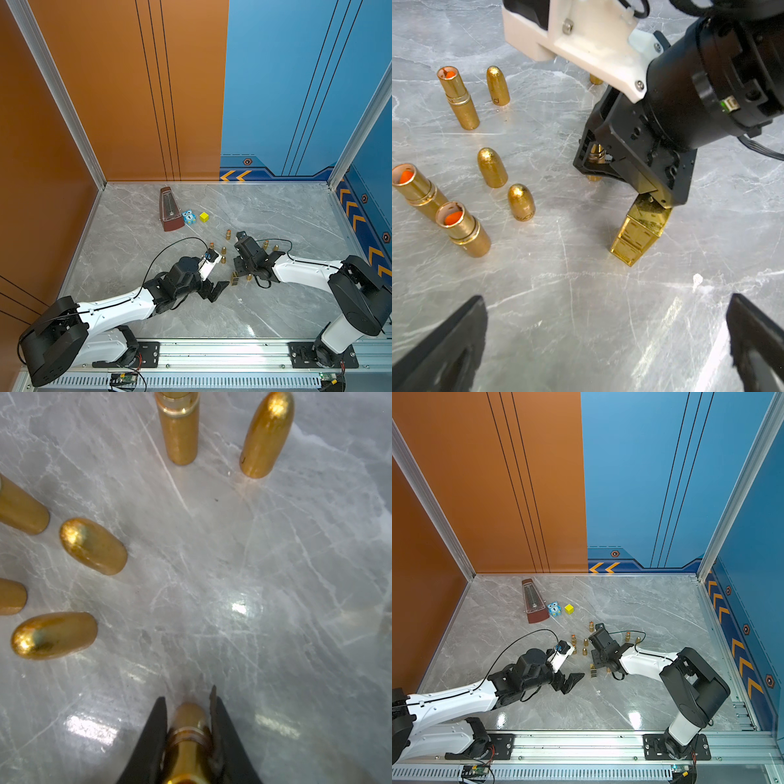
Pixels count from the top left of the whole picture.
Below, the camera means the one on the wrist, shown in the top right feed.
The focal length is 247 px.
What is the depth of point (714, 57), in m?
0.11
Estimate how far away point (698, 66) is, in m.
0.12
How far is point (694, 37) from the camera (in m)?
0.12
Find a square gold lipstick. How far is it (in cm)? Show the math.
Location: (639, 230)
Opposite edges: (624, 221), (656, 241)
Span in pixels = √((656 − 624)² + (241 − 221)²) = 38 px
Physical span ≈ 2.3 cm
Distance from the camera = focal length × physical span ÷ span in pixels = 247 × 2.3 ÷ 38 = 14.9 cm
